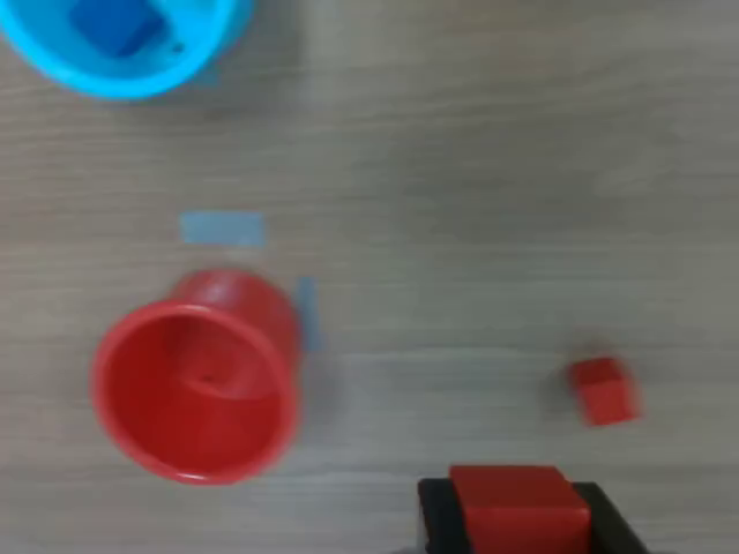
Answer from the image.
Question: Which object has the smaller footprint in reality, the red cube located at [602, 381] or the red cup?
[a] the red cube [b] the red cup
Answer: a

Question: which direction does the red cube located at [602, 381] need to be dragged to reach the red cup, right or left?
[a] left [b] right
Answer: a

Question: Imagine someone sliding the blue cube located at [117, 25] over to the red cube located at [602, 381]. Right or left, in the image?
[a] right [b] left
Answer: a

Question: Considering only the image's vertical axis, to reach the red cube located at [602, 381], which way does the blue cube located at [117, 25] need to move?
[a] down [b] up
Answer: a

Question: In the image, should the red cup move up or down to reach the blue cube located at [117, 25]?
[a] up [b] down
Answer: a

